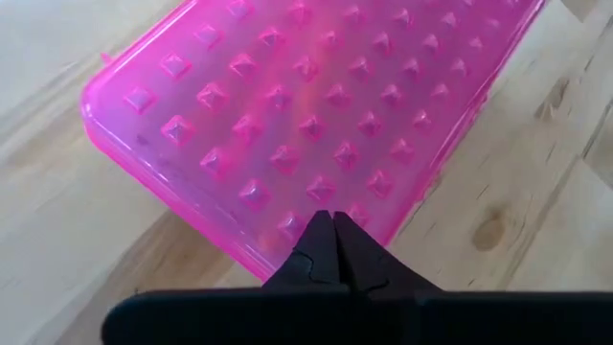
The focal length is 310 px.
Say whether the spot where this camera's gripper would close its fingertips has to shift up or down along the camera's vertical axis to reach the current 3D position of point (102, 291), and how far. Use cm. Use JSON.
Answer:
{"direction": "down", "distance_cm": 3.8}

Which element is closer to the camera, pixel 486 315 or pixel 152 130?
pixel 486 315

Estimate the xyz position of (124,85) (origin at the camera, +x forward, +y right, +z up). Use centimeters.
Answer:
(11.1, -6.6, 3.2)

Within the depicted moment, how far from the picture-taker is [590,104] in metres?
0.24

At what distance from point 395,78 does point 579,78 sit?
0.687ft

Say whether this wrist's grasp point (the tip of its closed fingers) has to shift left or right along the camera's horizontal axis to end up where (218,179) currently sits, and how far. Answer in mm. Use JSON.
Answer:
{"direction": "left", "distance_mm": 44}

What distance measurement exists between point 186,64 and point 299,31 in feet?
0.16

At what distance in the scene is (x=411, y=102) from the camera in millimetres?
142

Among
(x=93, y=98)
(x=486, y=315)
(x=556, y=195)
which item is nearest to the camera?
(x=486, y=315)

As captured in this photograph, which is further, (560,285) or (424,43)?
(560,285)

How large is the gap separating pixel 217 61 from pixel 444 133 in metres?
0.10

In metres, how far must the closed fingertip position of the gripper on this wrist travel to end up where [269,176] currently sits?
0.03

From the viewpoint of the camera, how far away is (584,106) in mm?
243

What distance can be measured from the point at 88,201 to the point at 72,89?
5.9 cm

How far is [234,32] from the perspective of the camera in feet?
0.41

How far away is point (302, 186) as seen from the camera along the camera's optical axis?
4.88 inches

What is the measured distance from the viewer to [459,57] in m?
0.15

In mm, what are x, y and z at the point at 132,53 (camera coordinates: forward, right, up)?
(114, -65, 45)

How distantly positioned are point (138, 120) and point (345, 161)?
0.08m

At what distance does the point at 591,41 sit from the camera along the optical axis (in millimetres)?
256

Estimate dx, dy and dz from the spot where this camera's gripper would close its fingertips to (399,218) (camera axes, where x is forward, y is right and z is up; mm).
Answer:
(22, 29, 0)

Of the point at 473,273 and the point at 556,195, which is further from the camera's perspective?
the point at 556,195

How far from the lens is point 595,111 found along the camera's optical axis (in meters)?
0.24

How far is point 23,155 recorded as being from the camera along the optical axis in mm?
149

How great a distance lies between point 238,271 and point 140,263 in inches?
1.93

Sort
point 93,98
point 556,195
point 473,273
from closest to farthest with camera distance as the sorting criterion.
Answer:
point 93,98, point 473,273, point 556,195

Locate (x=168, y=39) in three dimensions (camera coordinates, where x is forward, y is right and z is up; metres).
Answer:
(0.118, -0.054, 0.052)
